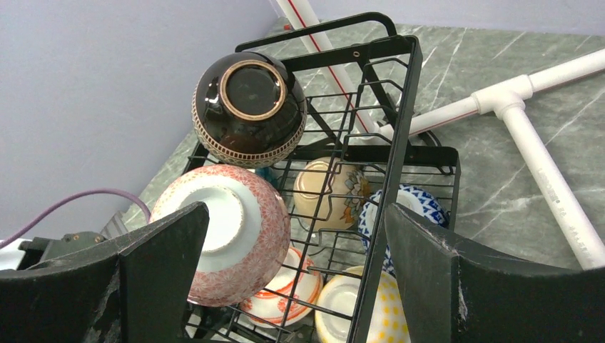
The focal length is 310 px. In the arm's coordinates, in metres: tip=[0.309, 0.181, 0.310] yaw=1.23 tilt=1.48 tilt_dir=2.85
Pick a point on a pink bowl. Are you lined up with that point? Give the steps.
Pink bowl: at (245, 250)
Where the gripper would land if lowered straight down: (423, 311)
Error right in the picture ≈ -0.069 m
Error up in the picture ≈ 0.006 m
Picture right, in the arm's axes = (cos(yaw), sin(yaw)) = (cos(1.23), sin(1.23)) = (0.334, 0.942)
Picture up, in the arm's axes = (-sin(yaw), cos(yaw)) = (-0.942, 0.334)
Move = error right × picture right + error up × picture up = -0.069 × (0.334, 0.942) + 0.006 × (-0.942, 0.334) = (-0.029, -0.063) m
Target = tip + move = (0.309, 0.181) + (-0.029, -0.063) = (0.280, 0.118) m
Distance to move = √((-0.029)² + (-0.063)²) = 0.069 m
Lined up (within 0.02 m)? 0.069 ≥ 0.02, so no
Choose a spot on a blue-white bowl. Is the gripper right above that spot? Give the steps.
Blue-white bowl: at (414, 198)
Where the gripper would land if lowered straight down: (423, 311)
Error right in the picture ≈ 0.027 m, after correcting for the viewing angle (in raw pixels, the point is left of the landing spot)
Error up in the picture ≈ 0.112 m
Picture right, in the arm's axes = (cos(yaw), sin(yaw)) = (cos(1.23), sin(1.23)) = (0.334, 0.942)
Picture up, in the arm's axes = (-sin(yaw), cos(yaw)) = (-0.942, 0.334)
Move = error right × picture right + error up × picture up = 0.027 × (0.334, 0.942) + 0.112 × (-0.942, 0.334) = (-0.096, 0.063) m
Target = tip + move = (0.309, 0.181) + (-0.096, 0.063) = (0.213, 0.244) m
Distance to move = √((-0.096)² + 0.063²) = 0.115 m
Lined up (within 0.02 m)? 0.115 ≥ 0.02, so no
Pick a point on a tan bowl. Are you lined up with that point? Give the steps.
Tan bowl: at (347, 181)
Where the gripper would land if lowered straight down: (423, 311)
Error right in the picture ≈ -0.055 m
Error up in the picture ≈ 0.157 m
Picture right, in the arm's axes = (cos(yaw), sin(yaw)) = (cos(1.23), sin(1.23)) = (0.334, 0.942)
Picture up, in the arm's axes = (-sin(yaw), cos(yaw)) = (-0.942, 0.334)
Move = error right × picture right + error up × picture up = -0.055 × (0.334, 0.942) + 0.157 × (-0.942, 0.334) = (-0.166, 0.001) m
Target = tip + move = (0.309, 0.181) + (-0.166, 0.001) = (0.143, 0.182) m
Distance to move = √((-0.166)² + 0.001²) = 0.166 m
Lined up (within 0.02 m)? 0.166 ≥ 0.02, so no
